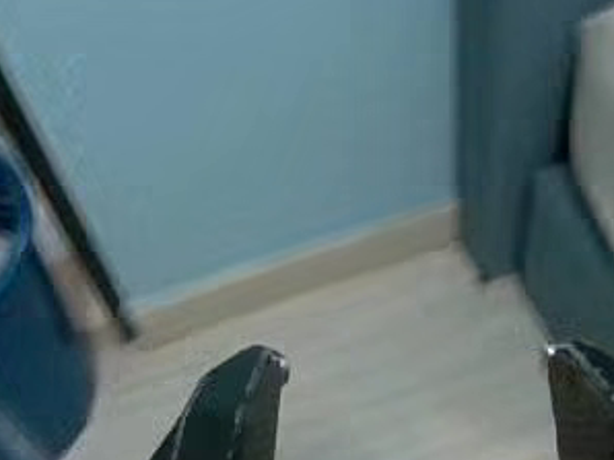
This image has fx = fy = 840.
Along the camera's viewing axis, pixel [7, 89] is 70.3 centimetres out.
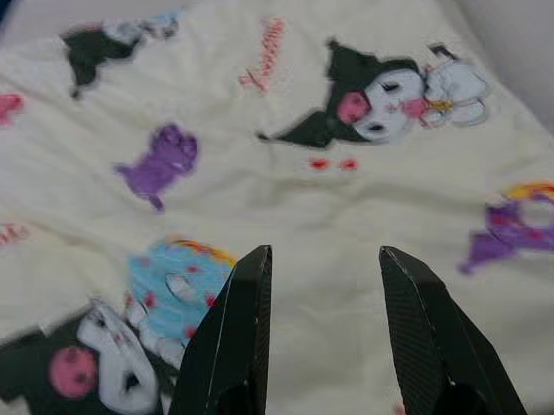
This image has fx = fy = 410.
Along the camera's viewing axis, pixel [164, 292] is 38.9 centimetres out.
